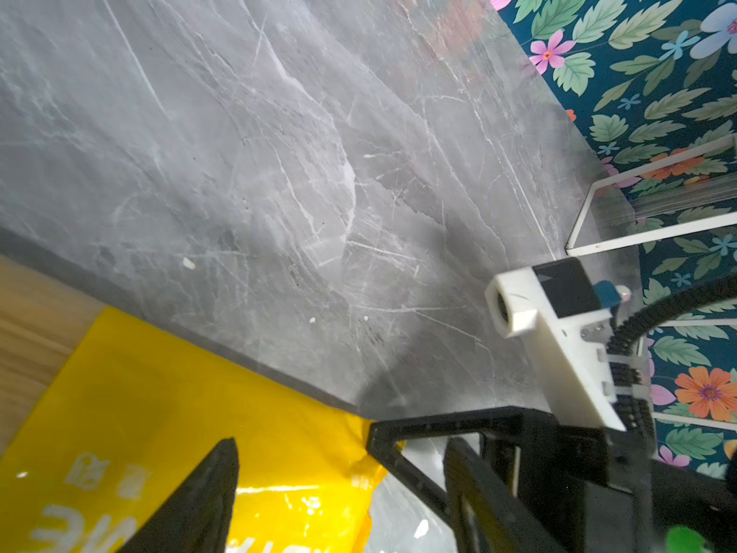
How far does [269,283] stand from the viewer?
16.1 centimetres

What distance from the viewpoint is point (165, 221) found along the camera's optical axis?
13.3 cm

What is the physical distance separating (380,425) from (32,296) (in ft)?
0.511

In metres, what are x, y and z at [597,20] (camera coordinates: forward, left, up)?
(0.438, -0.301, 0.318)

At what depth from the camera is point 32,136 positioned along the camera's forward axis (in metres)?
0.108

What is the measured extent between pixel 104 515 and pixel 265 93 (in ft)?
0.640

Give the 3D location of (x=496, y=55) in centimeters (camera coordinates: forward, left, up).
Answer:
(38.4, -15.1, 24.7)

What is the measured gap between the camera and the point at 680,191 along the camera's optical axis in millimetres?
702

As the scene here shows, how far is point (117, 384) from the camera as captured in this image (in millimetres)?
108

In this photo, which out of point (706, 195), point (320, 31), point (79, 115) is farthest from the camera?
point (706, 195)

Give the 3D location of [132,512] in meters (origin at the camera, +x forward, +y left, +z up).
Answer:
(0.105, 0.086, -0.081)

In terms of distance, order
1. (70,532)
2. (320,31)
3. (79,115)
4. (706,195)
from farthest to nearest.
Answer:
(706,195) > (320,31) > (79,115) > (70,532)

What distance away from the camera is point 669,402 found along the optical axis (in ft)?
2.124

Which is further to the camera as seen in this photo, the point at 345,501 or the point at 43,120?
the point at 345,501

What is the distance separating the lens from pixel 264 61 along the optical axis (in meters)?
0.177

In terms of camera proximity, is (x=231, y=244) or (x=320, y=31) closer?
(x=231, y=244)

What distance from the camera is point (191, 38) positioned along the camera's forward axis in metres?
0.152

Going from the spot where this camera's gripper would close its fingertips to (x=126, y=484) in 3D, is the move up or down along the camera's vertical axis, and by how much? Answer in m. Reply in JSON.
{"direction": "down", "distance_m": 0.019}

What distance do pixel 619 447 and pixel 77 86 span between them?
24.4cm

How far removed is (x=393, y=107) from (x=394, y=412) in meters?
0.212

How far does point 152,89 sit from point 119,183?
0.047m

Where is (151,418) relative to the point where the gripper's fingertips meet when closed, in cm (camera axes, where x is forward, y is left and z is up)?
(1.9, 7.5, 0.1)

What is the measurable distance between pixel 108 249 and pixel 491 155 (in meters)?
0.342

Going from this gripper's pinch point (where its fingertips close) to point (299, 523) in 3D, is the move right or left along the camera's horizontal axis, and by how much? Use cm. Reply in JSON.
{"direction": "left", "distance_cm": 2.3}

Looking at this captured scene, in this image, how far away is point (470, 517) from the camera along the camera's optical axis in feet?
0.285

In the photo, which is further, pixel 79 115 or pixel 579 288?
pixel 579 288

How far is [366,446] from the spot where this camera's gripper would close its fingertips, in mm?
77
